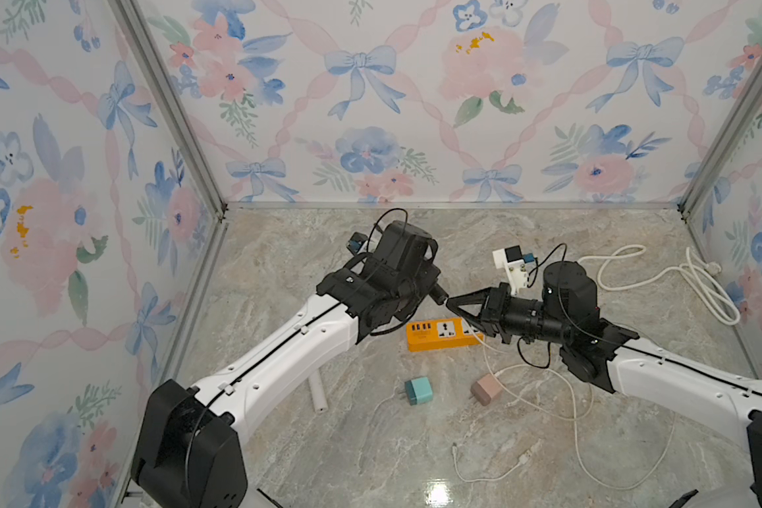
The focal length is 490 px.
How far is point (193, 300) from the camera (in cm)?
110.1
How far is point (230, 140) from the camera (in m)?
1.11
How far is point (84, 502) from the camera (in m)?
0.79
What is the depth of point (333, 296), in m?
0.57
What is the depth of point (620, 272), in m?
1.11
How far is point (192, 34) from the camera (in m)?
0.93
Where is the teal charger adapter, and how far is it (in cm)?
(419, 390), 90.4 cm
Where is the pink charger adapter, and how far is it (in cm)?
(484, 391), 90.6 cm
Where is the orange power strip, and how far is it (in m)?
(446, 334), 0.973 m
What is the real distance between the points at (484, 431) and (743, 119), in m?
0.84
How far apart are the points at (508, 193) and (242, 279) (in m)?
0.67
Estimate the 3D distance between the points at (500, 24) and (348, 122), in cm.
37.8
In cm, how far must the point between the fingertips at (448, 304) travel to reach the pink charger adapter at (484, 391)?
21.8
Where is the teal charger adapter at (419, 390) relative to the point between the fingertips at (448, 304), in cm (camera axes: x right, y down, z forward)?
-4.9, 16.8, 11.3
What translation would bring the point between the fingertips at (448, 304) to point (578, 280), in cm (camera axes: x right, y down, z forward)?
16.3, -4.6, -14.5
